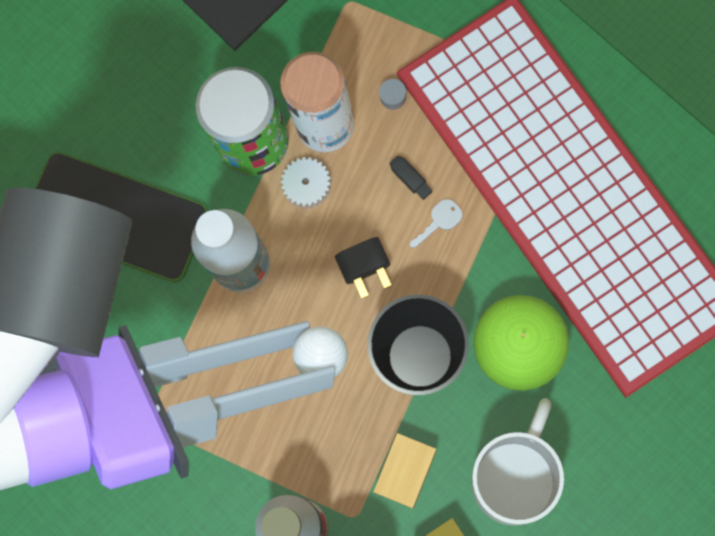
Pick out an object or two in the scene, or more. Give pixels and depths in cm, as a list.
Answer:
- mug (518, 474): 129.0 cm
- cup (417, 344): 131.6 cm

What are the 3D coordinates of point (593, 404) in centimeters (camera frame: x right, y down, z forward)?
(20.6, 11.9, 130.1)

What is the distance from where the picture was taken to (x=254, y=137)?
4.077ft

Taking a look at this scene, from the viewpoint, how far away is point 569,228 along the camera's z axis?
131.6 cm

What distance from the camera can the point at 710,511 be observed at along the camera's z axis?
1.28 meters

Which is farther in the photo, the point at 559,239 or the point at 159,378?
the point at 559,239

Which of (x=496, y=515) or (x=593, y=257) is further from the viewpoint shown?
(x=593, y=257)

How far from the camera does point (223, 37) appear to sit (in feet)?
4.09

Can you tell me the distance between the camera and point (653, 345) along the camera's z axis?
1.29 meters

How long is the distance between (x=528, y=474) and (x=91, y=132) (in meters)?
0.51

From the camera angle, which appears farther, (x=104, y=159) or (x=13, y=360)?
(x=104, y=159)

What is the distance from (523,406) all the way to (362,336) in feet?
0.51

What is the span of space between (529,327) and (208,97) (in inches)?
13.00

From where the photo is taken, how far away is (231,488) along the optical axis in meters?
1.31

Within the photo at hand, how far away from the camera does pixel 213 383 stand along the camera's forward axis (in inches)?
52.19

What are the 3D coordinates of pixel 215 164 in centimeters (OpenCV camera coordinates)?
(-13.0, -9.5, 136.3)

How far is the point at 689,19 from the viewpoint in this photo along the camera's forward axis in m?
2.18

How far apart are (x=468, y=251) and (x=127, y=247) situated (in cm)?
30.8
